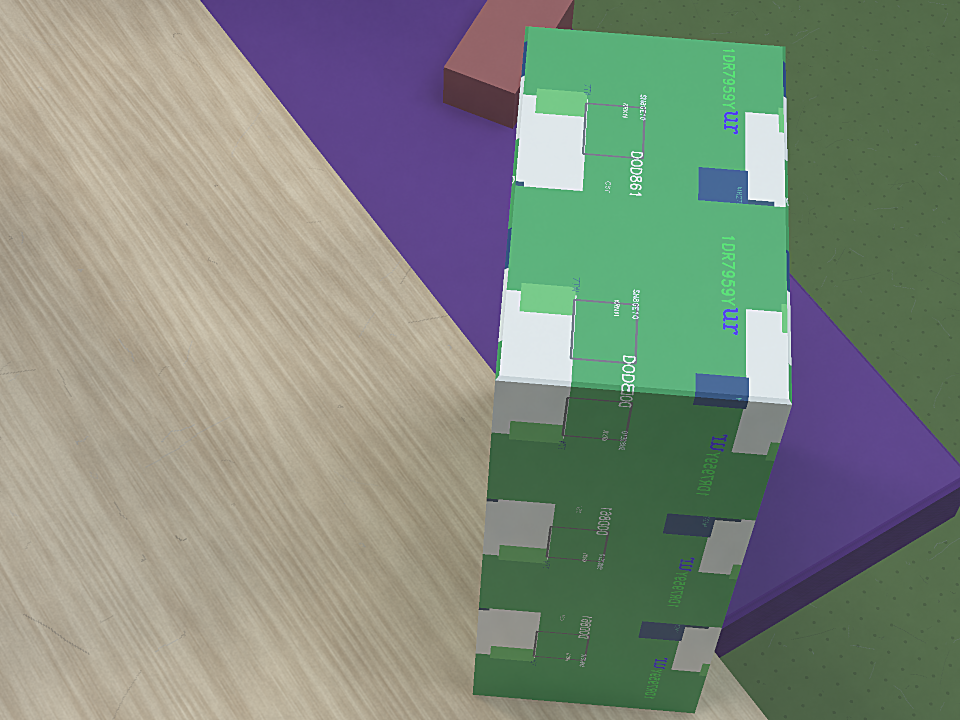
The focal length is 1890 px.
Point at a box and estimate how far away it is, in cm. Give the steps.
Location: (633, 364)
Opposite edges: (497, 360), (791, 384)
Span in the image = sqrt((791 - 497)^2 + (384 - 360)^2) = 295 px
Actual span: about 6.1 cm
Distance = focal length * actual span / span in the image = 1890 * 6.1 / 295 = 39.1 cm
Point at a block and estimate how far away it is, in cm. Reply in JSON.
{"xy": [498, 56], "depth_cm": 63.8}
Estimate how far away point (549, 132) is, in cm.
42.9
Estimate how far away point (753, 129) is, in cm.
43.1
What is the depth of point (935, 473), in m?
0.573
